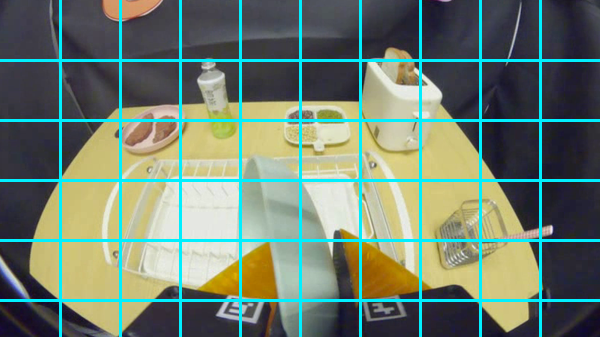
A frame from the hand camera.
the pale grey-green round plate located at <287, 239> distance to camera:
10.2 centimetres
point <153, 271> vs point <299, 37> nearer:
Point <153, 271>
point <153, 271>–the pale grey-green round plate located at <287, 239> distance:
35.5 centimetres
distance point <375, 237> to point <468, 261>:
16.8 centimetres
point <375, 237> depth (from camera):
37.3 centimetres
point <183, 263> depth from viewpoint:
32.9 centimetres
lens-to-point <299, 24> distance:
57.6 centimetres
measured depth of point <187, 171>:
47.7 centimetres
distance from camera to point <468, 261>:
28.8 centimetres
